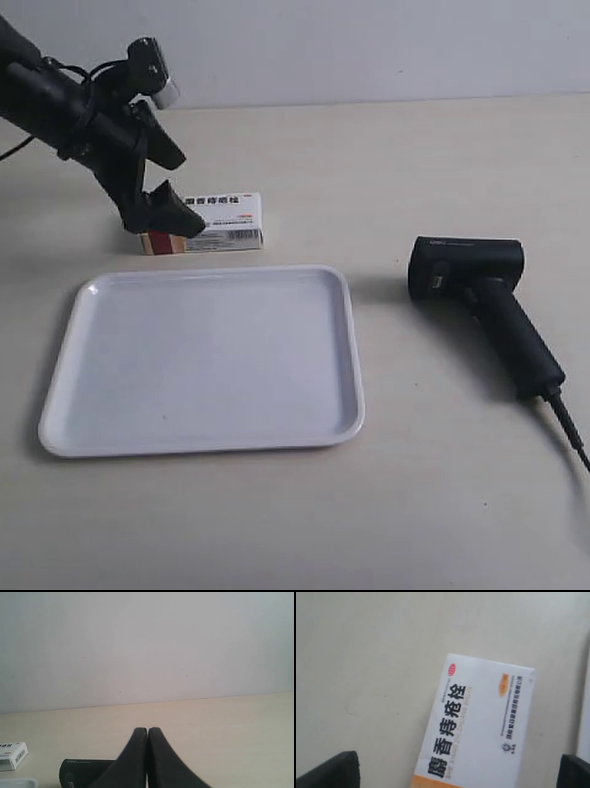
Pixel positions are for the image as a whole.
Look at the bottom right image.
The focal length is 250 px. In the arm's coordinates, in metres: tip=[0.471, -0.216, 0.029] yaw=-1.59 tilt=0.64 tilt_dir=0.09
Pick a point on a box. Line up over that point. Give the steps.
Box: at (476, 745)
Where the gripper would land: (464, 771)
Offset right in the picture: about 0.007 m
Offset up in the picture: about 0.013 m
Picture right, in the arm's axes = (cos(yaw), sin(yaw)) = (cos(-1.59), sin(-1.59)) = (-0.019, -1.000)
Picture up, in the arm's axes = (-sin(yaw), cos(yaw)) = (1.000, -0.019)
Move = offset right * picture right + offset up * picture up = 0.007 * (-0.019, -1.000) + 0.013 * (1.000, -0.019) = (0.013, -0.007) m
Goal = tip + move = (0.471, -0.216) + (0.013, -0.007) = (0.484, -0.223) m
Length of the move = sqrt(0.013^2 + (-0.007)^2) = 0.015 m
Lined up before moving (within 0.02 m)? 0.015 < 0.02, so yes
